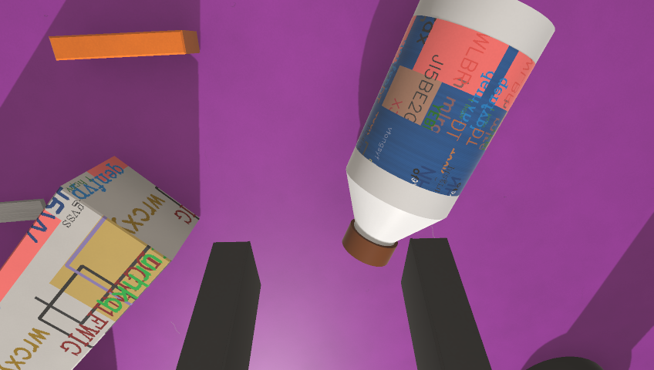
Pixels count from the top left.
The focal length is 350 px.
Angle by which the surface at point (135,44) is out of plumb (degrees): 90
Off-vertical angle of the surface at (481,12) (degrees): 66
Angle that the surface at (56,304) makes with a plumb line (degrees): 90
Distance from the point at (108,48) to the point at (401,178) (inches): 6.1
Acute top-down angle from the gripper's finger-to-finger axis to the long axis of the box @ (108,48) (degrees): 1
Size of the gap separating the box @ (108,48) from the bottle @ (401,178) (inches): 3.8
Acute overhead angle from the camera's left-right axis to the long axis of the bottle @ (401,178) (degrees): 68
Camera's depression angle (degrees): 68
